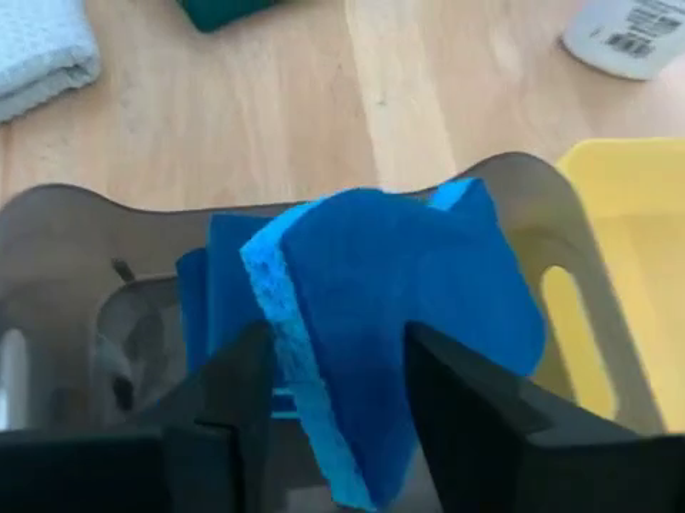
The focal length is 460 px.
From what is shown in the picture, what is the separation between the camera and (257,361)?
0.263ft

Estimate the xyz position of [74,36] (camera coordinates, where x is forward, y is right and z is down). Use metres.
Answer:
(0.218, -0.133, -0.110)

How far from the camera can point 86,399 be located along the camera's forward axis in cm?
18.5

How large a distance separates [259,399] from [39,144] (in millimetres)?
217

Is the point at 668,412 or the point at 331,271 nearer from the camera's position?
the point at 331,271

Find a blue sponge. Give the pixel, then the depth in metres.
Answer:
(390, 335), 0.108 metres

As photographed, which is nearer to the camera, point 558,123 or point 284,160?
point 284,160

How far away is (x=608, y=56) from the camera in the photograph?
0.306m

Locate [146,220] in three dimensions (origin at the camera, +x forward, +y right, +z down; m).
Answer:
(0.219, -0.096, -0.018)

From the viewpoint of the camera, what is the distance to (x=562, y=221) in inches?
7.20

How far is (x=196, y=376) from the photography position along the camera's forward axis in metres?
0.072

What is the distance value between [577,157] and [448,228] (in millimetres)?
111

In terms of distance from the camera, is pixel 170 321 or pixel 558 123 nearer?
pixel 170 321

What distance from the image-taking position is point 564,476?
55 millimetres

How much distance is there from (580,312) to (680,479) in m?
0.146

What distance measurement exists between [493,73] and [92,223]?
25.1 cm

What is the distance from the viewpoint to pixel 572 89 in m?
0.308

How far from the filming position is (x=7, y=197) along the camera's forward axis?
0.208 meters
